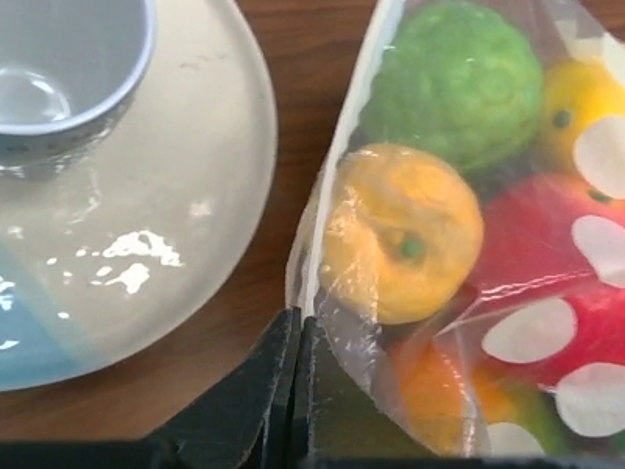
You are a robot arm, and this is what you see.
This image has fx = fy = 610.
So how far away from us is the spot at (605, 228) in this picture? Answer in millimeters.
197 millimeters

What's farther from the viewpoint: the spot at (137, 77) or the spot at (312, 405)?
the spot at (137, 77)

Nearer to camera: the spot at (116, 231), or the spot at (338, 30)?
the spot at (116, 231)

